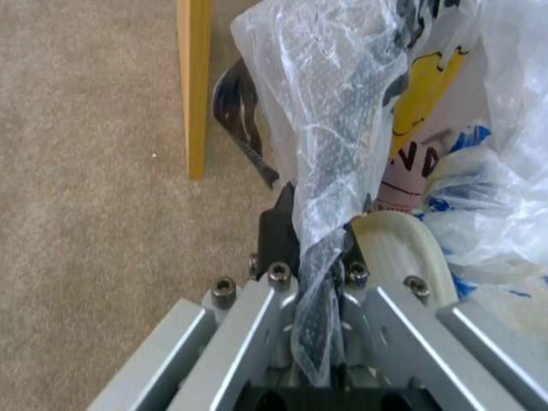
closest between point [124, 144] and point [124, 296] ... point [124, 296]
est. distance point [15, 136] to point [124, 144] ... 156 millimetres
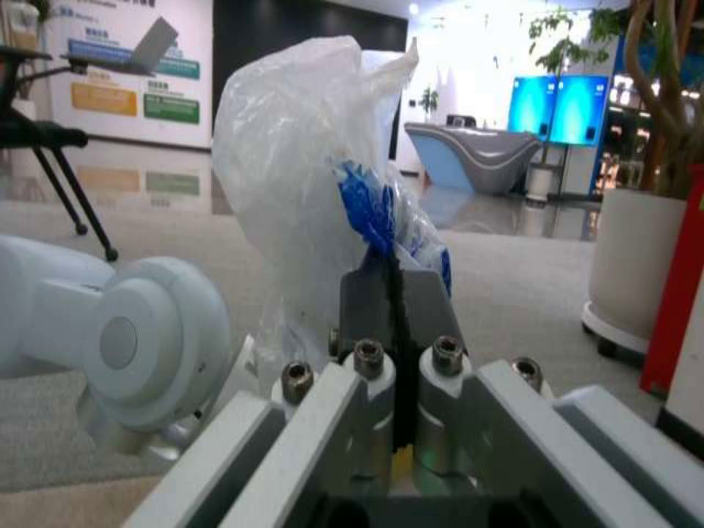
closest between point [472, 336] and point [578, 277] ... point [472, 336]
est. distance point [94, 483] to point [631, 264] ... 1688 millimetres
